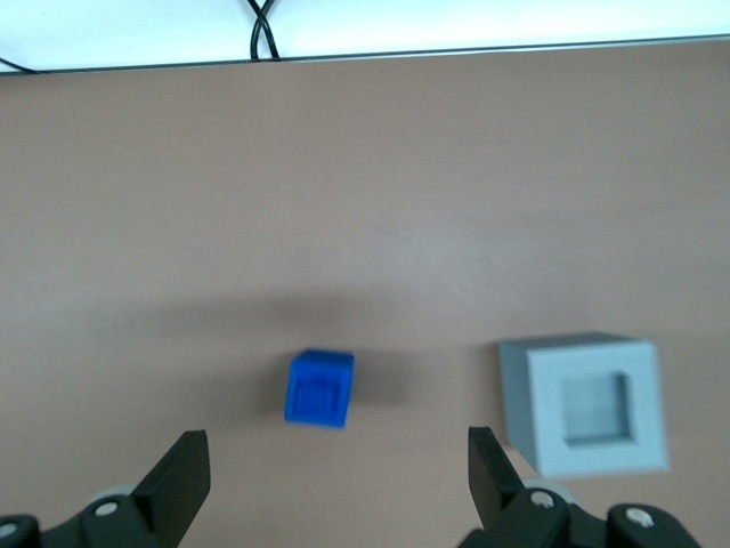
I'm checking: the spot at (280, 228) further than 950 millimeters from the camera?
No.
Camera-to-spot at (31, 451) range? Reply in plain English.
It's 389 millimeters away.
Which is farther away in this picture, the spot at (648, 424) or the spot at (653, 33)? Reply in plain English.
That would be the spot at (653, 33).
I want the one farther from the camera, the spot at (400, 164) or the spot at (478, 480). Reply in plain English.
That would be the spot at (400, 164).
